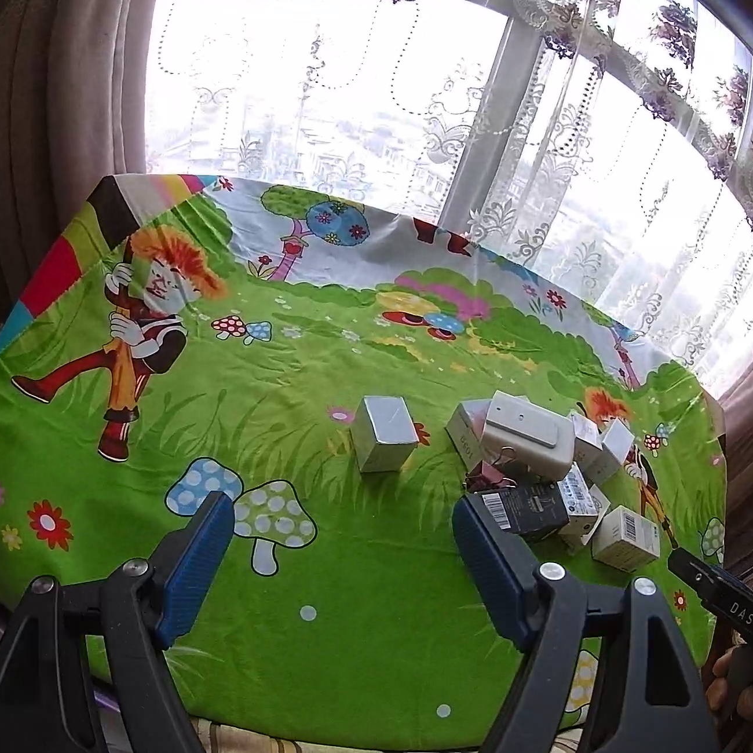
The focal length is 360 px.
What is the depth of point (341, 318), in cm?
39.2
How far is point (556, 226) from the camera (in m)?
0.493
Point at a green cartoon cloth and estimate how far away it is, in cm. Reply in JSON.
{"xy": [269, 307], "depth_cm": 38.0}
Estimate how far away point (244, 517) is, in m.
0.219
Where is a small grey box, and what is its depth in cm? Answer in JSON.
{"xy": [384, 438], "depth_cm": 24.0}
